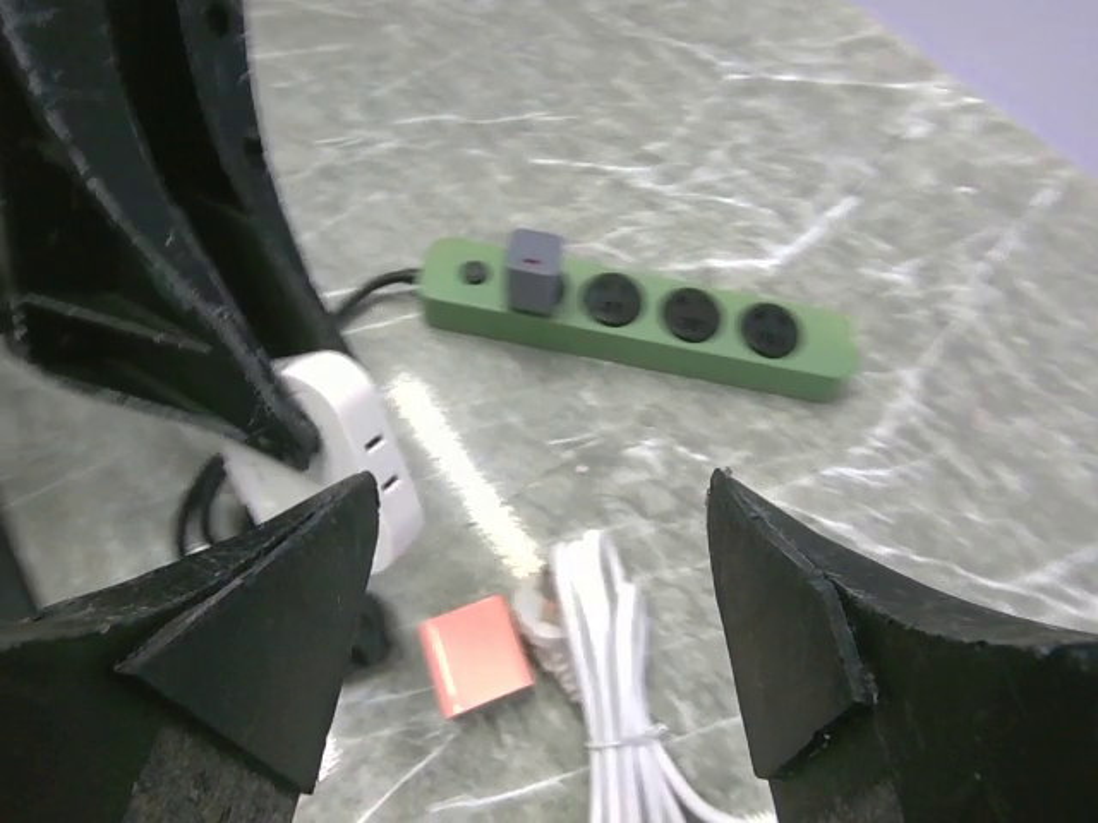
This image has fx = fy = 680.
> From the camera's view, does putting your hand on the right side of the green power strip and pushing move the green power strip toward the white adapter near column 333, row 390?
Yes.
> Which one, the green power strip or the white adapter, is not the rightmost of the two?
The white adapter.
